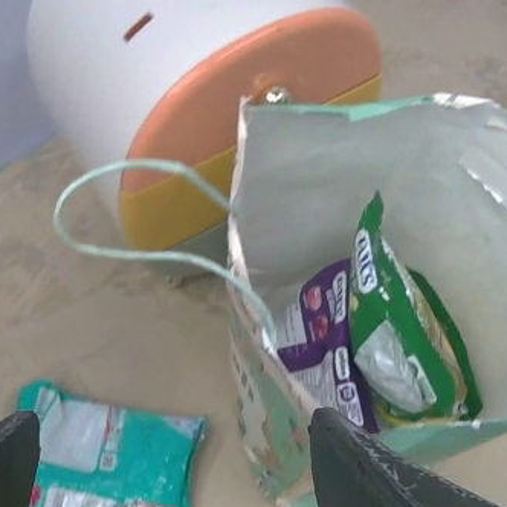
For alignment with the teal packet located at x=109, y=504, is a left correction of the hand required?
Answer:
Yes
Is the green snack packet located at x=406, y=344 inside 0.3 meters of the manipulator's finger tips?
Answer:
Yes
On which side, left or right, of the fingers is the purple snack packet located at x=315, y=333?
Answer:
The side of the gripper that the purple snack packet located at x=315, y=333 is on is the right.
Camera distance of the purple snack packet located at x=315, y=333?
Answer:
The depth at the purple snack packet located at x=315, y=333 is 0.436 meters.
